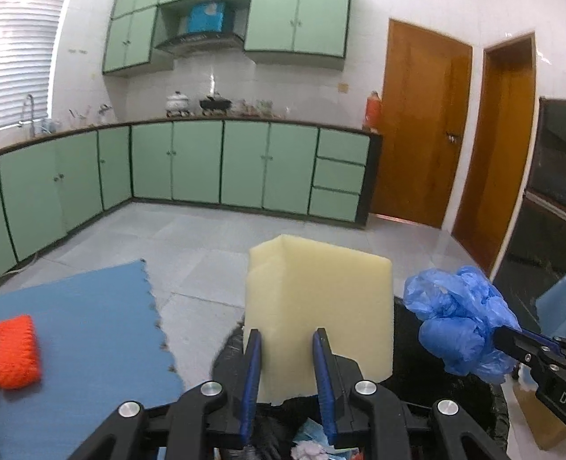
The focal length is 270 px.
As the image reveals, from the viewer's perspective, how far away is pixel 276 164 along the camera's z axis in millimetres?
2012

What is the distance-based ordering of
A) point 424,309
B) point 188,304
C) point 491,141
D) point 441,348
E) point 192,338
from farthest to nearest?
point 491,141 → point 188,304 → point 192,338 → point 424,309 → point 441,348

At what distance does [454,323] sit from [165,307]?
1.13 m

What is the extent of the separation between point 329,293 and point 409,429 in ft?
0.26

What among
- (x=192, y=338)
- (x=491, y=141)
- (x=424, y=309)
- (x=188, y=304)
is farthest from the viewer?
(x=491, y=141)

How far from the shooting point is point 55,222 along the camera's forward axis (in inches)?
54.92

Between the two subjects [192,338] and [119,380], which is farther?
[192,338]

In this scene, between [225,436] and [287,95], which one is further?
[287,95]

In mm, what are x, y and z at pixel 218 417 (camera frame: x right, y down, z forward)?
(-19, 53, 64)

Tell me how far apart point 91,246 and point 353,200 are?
6.187ft

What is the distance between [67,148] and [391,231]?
2.59 m

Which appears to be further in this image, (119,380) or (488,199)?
(488,199)

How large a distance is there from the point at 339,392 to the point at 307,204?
2037 millimetres

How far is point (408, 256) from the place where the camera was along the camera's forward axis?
1.77 meters

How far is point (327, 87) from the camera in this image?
219.6 cm

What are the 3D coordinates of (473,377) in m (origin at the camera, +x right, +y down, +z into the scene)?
(0.249, 0.181, 0.251)

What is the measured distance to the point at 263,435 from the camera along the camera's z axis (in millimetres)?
179

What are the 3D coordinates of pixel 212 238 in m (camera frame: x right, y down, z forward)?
(-0.456, 0.046, 1.733)

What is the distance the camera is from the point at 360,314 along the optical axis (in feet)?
0.45

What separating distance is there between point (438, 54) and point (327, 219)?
198.8 cm

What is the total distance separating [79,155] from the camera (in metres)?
1.53

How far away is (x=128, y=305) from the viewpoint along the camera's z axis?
32.5 centimetres

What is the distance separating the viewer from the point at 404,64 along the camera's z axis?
2000 mm
